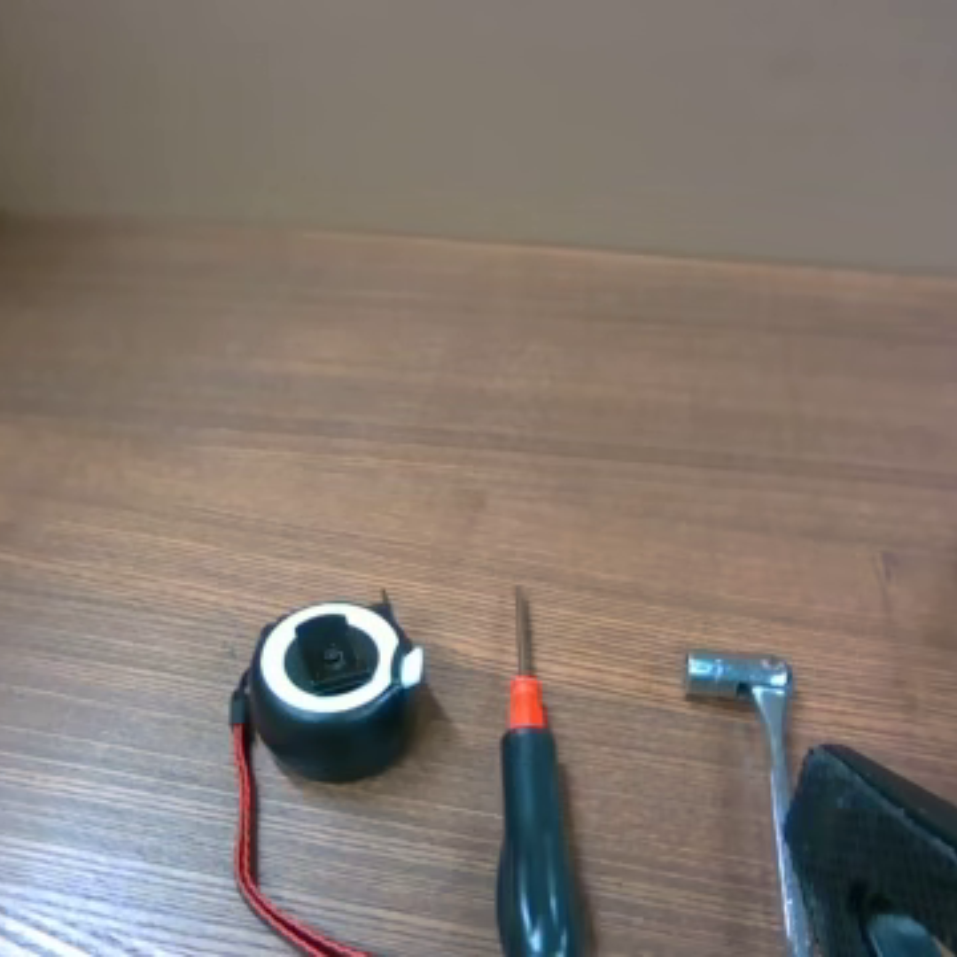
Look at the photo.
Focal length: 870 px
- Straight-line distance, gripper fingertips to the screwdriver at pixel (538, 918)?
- 15.2 cm
